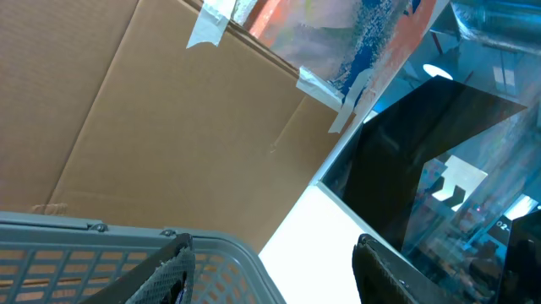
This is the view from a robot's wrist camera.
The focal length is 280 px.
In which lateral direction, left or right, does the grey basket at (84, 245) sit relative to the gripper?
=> left
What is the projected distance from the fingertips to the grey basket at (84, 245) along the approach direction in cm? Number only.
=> 18.7
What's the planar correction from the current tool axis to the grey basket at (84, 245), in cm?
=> 23.8 left; 18.6 down
